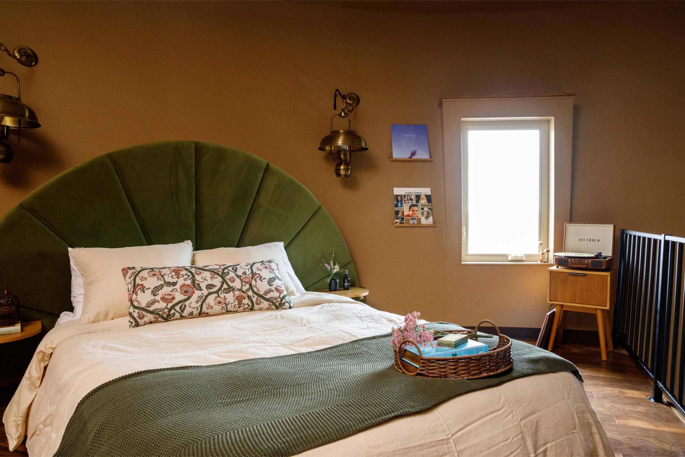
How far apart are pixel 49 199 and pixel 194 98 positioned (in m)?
1.24

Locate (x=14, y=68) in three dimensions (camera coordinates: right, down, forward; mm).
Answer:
(-2115, -1031, 2902)

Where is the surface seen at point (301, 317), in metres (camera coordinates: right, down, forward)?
(-0.21, 0.47, 2.35)

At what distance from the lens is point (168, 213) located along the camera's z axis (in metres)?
3.04

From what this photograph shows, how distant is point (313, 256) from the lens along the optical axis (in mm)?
3512

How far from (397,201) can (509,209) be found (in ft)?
3.26

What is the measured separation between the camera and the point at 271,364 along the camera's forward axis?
1641 mm

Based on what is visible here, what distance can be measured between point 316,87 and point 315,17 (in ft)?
1.88

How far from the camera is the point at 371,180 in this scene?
3.78 meters

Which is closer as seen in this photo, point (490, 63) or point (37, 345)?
point (37, 345)

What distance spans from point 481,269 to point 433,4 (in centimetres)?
221

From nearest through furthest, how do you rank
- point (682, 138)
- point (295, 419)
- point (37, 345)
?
point (295, 419) → point (37, 345) → point (682, 138)

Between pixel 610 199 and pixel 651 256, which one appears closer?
pixel 651 256

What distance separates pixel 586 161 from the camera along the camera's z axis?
373 centimetres

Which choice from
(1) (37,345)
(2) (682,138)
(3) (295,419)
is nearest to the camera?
(3) (295,419)

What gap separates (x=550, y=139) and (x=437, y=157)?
3.14 ft

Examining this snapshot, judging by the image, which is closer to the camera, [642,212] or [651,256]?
[651,256]

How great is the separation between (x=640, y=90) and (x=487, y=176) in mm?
1368

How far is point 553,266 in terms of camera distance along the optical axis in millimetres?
3623

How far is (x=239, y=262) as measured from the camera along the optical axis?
288 centimetres

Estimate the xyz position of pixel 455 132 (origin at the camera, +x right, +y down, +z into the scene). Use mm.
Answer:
(939, -803, 3756)

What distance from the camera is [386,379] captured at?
4.80 feet

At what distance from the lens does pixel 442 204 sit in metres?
3.79
